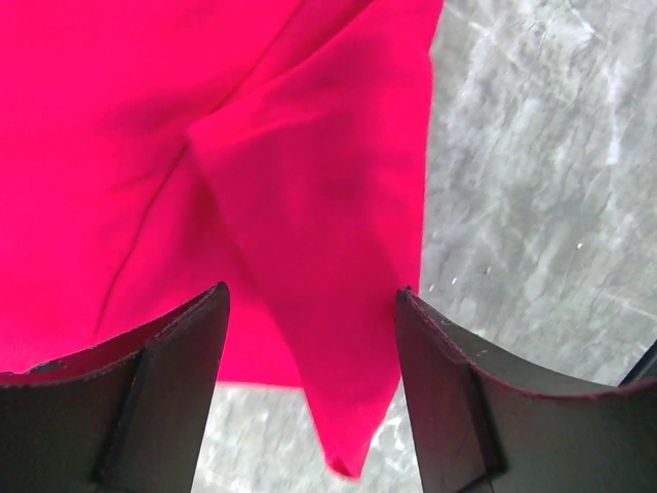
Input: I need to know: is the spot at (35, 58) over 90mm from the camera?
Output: yes
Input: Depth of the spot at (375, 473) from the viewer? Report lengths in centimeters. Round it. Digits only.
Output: 23
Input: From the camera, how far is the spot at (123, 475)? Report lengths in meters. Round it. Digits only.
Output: 0.08
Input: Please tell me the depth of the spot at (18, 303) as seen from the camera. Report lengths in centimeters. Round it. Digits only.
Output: 15
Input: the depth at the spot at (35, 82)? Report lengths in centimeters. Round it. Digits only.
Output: 13
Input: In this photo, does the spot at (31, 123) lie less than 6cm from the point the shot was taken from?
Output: no
